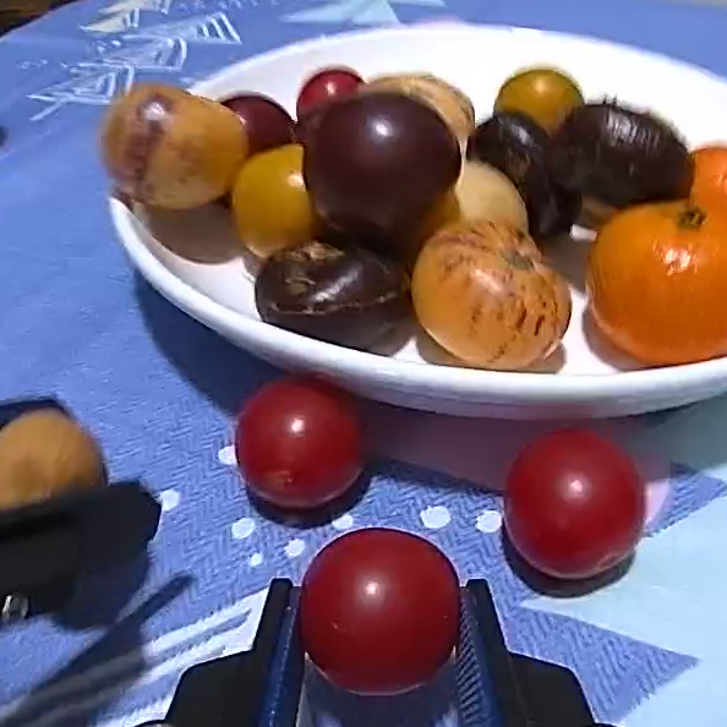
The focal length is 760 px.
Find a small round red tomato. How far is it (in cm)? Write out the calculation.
Location: (380, 591)
Opposite edges: (370, 693), (387, 528)
Span in pixels = sqrt((387 - 370)^2 + (693 - 528)^2) = 166 px
Physical span ≈ 2.6 cm
Distance from the camera = focal length * physical span / span in pixels = 760 * 2.6 / 166 = 11.9 cm
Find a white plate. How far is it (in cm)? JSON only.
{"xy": [462, 392], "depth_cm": 15.0}
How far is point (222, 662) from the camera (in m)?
0.099
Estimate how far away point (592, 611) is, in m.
0.152
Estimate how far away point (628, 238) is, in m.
0.175
